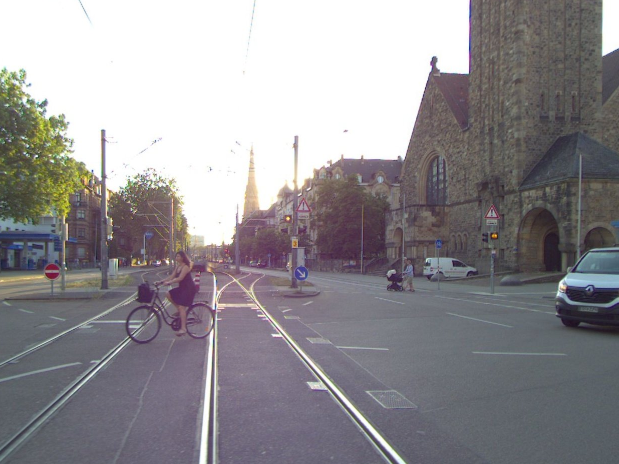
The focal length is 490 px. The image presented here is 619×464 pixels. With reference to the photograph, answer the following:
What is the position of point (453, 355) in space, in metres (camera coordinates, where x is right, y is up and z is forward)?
(2.22, -1.87, 8.02)

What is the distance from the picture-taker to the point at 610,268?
12.9 metres

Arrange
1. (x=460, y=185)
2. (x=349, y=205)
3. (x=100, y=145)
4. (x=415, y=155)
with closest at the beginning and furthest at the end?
(x=100, y=145)
(x=460, y=185)
(x=415, y=155)
(x=349, y=205)

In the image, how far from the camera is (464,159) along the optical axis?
4783 cm

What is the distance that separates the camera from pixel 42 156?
1878 inches

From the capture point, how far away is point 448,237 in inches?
1992

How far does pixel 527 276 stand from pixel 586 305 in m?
23.5

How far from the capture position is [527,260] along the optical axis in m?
41.0

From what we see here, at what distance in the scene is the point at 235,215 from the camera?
54.7 metres

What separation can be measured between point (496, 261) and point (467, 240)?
478 centimetres

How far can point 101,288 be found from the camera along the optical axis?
22.1 metres

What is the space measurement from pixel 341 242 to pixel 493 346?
176 feet

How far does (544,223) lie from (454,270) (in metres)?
7.44

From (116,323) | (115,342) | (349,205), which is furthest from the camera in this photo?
(349,205)

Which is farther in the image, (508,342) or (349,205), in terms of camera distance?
(349,205)

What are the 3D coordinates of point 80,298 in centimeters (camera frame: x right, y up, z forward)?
(-848, -235, 1730)

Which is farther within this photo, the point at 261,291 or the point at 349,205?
the point at 349,205

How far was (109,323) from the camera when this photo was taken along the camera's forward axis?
10616mm

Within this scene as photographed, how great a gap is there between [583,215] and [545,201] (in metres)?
2.52

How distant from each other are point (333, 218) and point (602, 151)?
33.5 meters

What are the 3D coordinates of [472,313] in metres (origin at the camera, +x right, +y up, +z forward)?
(4.48, -2.22, 14.43)

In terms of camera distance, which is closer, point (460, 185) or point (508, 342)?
point (508, 342)

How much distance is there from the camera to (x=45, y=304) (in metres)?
15.0
